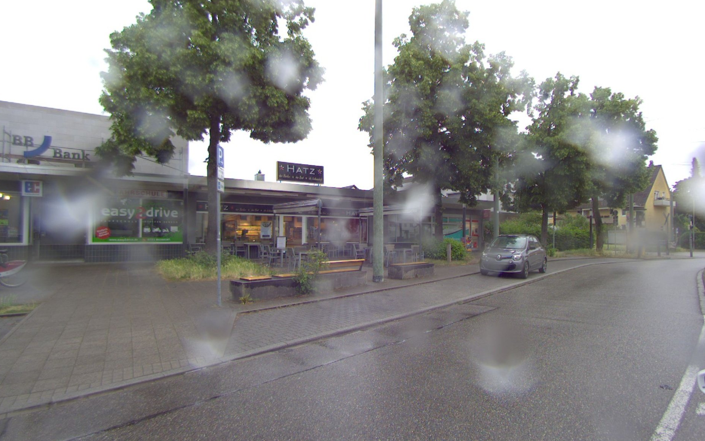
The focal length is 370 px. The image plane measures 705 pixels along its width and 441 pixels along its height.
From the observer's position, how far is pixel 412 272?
12.7 m

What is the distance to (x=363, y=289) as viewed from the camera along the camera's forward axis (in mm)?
9656

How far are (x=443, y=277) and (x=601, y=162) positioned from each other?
20.1 m

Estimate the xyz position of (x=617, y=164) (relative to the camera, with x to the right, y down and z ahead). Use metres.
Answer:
(18.86, -3.84, 26.44)

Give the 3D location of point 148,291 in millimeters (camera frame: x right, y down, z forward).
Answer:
(-4924, 1639, 9013)

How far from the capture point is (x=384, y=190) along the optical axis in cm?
2318

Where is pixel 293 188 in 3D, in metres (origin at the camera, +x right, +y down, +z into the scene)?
(-3.18, -1.65, 20.26)

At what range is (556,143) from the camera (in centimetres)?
2257

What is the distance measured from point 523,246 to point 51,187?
19236 millimetres

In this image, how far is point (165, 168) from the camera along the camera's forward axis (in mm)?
17846

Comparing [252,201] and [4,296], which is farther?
[252,201]

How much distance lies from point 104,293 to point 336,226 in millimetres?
19723

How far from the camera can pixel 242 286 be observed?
807 centimetres

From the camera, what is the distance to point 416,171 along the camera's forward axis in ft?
63.4

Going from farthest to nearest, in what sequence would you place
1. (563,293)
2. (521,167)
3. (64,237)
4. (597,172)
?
(597,172), (521,167), (64,237), (563,293)

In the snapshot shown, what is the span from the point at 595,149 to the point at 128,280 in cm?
2443

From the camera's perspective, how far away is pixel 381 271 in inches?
527

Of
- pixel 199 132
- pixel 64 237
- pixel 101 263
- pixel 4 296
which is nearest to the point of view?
pixel 4 296

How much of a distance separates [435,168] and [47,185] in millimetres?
17606

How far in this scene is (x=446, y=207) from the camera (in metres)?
28.1

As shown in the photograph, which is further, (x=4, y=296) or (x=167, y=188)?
(x=167, y=188)

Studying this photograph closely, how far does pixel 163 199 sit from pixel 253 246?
6.17 m

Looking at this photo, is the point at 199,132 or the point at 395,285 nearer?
the point at 395,285
